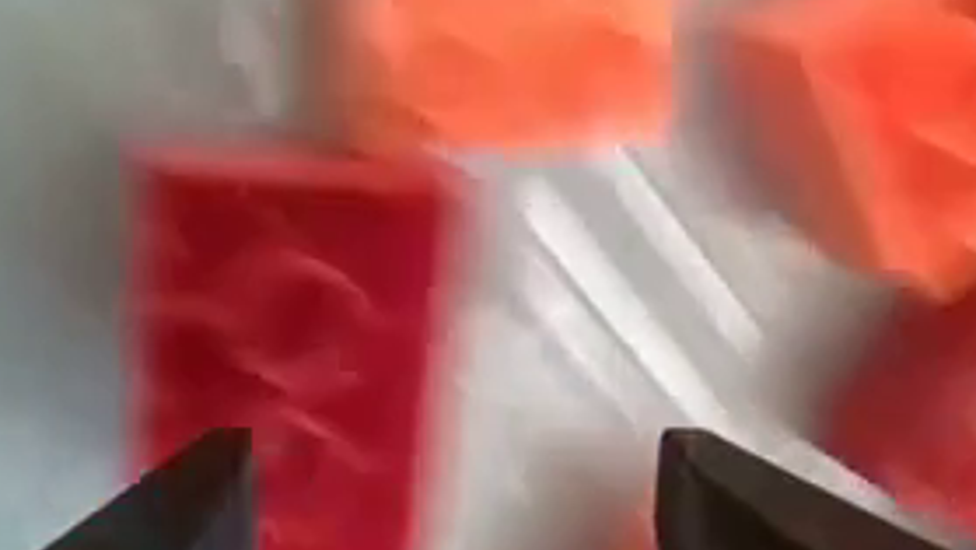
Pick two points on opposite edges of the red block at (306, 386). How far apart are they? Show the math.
True size: about 3.0 cm
Edge pixels: (135, 377), (432, 393)
Size in the image = sqrt((432 - 135)^2 + (393 - 377)^2) = 297 px
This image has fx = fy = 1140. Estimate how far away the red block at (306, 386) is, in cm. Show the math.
Distance = focal length * true size / size in the image = 1140 * 3.0 / 297 = 11.5 cm
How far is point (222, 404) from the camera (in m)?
0.111
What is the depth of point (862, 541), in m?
0.080
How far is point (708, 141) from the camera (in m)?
0.144
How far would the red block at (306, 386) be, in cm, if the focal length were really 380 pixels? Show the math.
Distance = focal length * true size / size in the image = 380 * 3.0 / 297 = 3.8 cm
